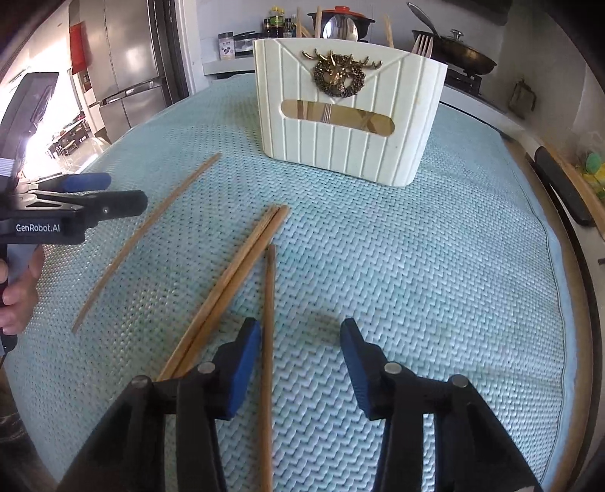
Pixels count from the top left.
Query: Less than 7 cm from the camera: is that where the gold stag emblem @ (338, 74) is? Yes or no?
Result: no
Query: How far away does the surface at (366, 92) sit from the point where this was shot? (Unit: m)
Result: 0.133 m
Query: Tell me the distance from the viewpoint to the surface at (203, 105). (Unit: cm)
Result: 35.7 cm
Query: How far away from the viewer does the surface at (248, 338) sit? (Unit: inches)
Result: 4.0 in
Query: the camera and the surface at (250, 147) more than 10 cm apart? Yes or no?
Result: yes
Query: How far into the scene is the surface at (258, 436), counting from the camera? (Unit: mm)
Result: 92 mm
